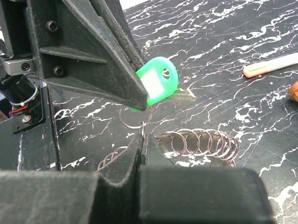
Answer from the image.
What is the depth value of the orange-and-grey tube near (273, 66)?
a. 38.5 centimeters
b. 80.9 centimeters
a
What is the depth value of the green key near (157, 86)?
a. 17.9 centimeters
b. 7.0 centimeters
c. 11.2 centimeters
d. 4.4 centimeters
c
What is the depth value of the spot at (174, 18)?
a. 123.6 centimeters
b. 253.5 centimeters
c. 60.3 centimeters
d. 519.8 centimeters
c
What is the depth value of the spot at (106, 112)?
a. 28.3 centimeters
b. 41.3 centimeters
b
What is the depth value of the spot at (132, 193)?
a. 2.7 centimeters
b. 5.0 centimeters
b
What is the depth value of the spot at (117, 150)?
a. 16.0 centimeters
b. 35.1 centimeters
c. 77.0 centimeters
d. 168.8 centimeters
b
